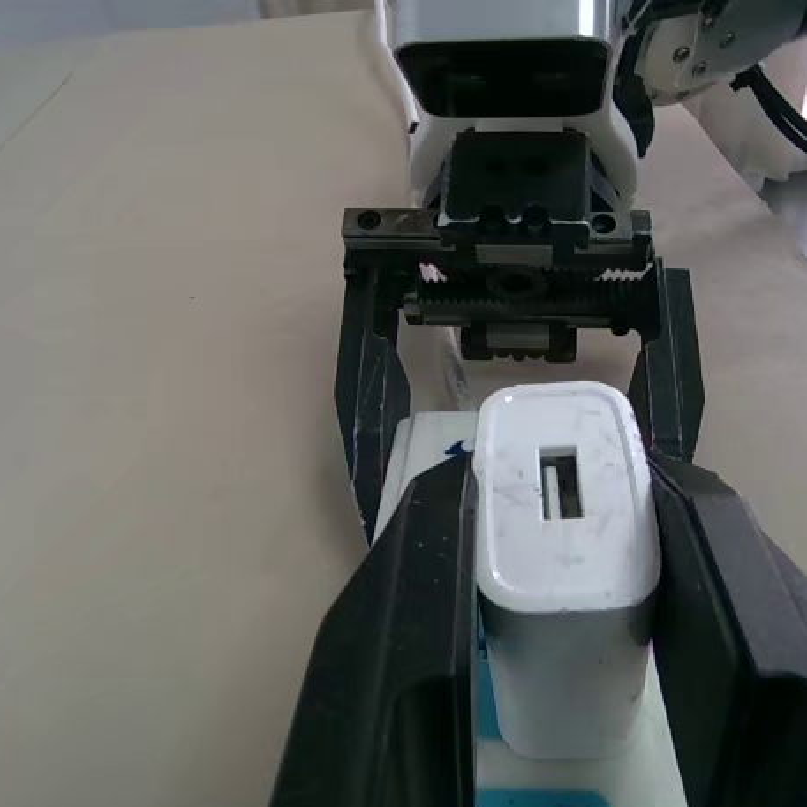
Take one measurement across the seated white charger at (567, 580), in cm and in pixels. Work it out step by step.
Actual size: about 5.4 cm
Opposite edges: (560, 384), (575, 757)
Apparent size = sqrt((575 - 560)^2 + (757 - 384)^2) = 373 px
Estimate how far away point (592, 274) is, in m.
0.163
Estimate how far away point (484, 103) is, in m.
0.141
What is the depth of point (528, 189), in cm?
14.5
